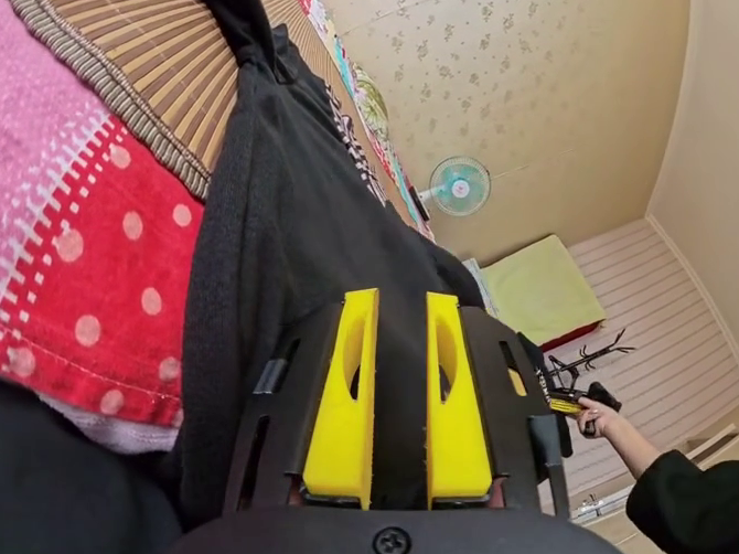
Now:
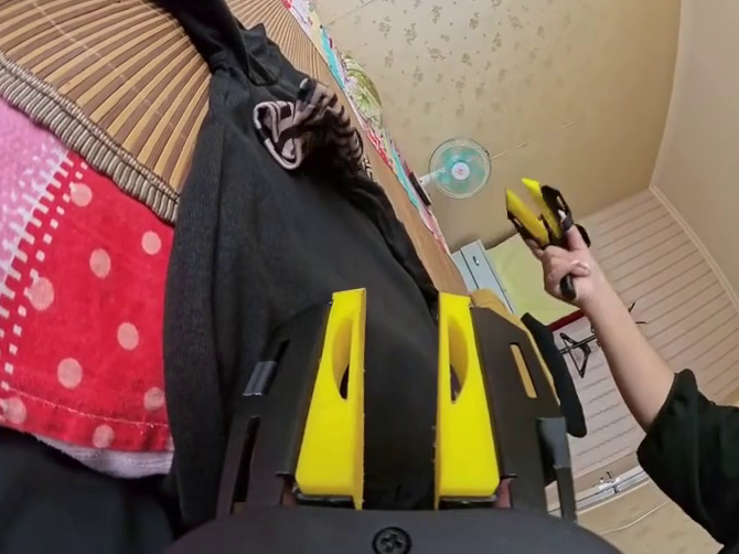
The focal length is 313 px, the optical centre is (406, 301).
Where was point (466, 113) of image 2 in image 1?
[469, 132]
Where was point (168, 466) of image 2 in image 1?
[171, 443]
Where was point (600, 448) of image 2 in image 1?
[584, 471]
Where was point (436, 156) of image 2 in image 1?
[437, 172]
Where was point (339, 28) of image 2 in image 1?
[352, 38]
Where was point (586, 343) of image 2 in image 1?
[574, 366]
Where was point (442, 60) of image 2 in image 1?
[451, 78]
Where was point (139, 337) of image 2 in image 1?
[162, 304]
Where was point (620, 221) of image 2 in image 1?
[614, 247]
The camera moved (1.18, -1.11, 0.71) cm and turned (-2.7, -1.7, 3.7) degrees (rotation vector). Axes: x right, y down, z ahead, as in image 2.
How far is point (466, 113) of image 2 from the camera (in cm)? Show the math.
In image 1: (469, 132)
Lens distortion: too large to triangulate
Estimated depth: about 195.7 cm
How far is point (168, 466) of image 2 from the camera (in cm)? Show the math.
In image 1: (171, 443)
Lens distortion: too large to triangulate
Estimated depth: about 10.5 cm
